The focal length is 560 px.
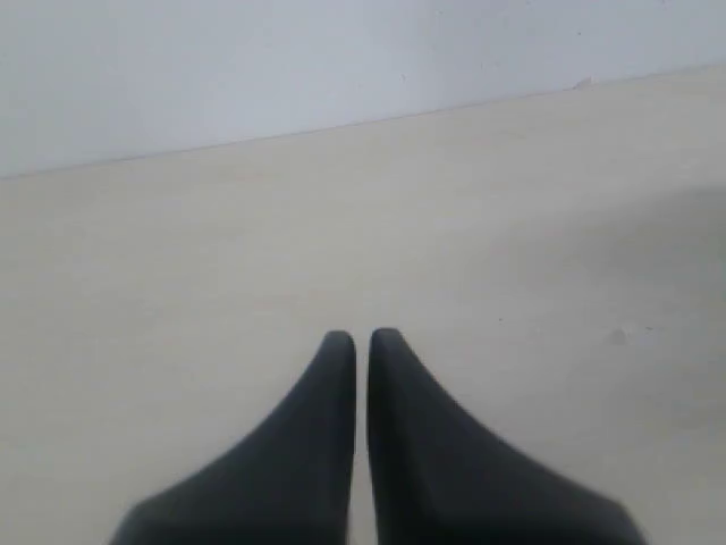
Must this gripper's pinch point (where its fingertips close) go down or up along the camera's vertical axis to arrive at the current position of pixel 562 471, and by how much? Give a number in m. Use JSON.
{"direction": "down", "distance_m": 0.080}

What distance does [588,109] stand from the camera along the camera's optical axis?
2.072 ft

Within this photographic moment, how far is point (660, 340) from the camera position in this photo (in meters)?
0.34

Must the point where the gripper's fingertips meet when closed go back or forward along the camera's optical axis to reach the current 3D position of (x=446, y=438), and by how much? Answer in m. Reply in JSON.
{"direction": "back", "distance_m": 0.045}

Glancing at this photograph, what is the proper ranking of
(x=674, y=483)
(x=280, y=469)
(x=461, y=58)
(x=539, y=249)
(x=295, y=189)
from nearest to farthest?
1. (x=280, y=469)
2. (x=674, y=483)
3. (x=539, y=249)
4. (x=295, y=189)
5. (x=461, y=58)

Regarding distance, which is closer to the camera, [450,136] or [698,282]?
[698,282]

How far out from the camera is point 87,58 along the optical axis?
592 mm

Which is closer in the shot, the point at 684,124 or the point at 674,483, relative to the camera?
the point at 674,483

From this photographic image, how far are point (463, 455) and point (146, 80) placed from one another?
63.2cm

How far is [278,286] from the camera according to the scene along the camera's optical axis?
43.1 centimetres

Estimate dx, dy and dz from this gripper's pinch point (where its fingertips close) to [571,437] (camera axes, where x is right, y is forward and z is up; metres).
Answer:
(0.109, 0.178, -0.068)

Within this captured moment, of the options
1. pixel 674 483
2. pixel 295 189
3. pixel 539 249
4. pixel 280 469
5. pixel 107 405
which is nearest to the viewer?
pixel 280 469

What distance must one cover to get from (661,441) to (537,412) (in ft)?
0.20

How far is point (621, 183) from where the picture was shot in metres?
0.49

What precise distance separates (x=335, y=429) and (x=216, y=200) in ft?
1.66

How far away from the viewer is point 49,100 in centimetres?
61.3

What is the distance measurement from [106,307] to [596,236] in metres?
0.38

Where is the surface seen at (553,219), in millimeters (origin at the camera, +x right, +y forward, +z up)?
(157, 459, 23)

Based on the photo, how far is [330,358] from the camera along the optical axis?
10.1 centimetres

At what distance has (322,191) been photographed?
54.6cm

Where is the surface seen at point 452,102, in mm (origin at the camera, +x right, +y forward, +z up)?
(111, 681, 176)

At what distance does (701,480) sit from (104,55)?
0.62 meters

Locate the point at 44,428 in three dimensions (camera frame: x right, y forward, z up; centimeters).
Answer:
(-19.4, 34.6, -11.1)

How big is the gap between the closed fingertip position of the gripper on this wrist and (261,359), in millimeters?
264

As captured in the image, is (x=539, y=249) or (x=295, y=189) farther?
(x=295, y=189)

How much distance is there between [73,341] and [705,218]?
19.07 inches

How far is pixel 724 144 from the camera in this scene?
526 mm
